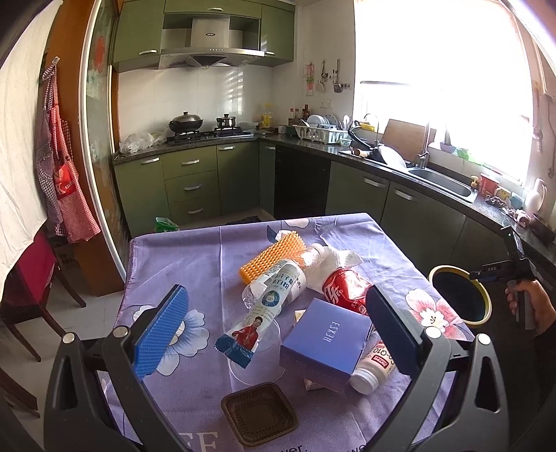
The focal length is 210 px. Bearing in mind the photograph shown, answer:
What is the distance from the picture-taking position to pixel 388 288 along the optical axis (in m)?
0.372

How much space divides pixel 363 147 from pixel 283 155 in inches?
24.78

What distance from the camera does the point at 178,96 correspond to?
5.571 feet

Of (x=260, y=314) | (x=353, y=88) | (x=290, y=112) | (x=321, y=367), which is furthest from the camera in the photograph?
(x=290, y=112)

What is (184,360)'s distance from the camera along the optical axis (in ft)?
0.789

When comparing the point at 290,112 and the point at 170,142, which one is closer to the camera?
the point at 170,142

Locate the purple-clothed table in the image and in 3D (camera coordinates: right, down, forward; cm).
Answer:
(181, 264), at (-20.3, 7.8, 42.2)

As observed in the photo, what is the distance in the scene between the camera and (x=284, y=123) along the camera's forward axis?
2151mm

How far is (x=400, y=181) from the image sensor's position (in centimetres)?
85.1

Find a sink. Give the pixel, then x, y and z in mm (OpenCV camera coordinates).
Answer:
(441,181), at (976, -275, 961)

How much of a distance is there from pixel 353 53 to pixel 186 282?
2.020m

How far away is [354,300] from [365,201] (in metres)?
0.899

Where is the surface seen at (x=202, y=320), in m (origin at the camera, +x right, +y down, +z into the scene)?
(-0.119, 0.149, 0.309)

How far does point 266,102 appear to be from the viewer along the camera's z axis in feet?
7.318

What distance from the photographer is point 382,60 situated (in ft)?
3.824

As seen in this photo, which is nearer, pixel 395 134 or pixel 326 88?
pixel 395 134

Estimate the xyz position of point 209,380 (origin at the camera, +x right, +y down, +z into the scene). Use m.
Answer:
(-0.088, 0.202, 0.220)

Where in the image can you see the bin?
(487,299)

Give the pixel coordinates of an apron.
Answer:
(59, 181)

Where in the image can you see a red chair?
[31, 278]

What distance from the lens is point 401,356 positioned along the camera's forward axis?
0.211ft

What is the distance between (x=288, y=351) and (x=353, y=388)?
13.4 cm

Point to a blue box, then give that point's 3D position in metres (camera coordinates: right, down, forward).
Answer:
(327, 337), at (0.049, 0.107, 0.185)
